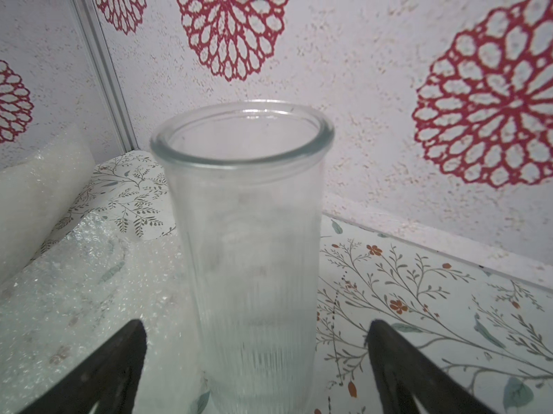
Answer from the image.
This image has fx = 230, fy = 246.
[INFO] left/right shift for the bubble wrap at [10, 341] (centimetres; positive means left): 24.8
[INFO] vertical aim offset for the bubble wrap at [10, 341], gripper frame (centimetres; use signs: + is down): 13.1
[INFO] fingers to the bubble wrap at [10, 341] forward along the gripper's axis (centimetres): 8.4
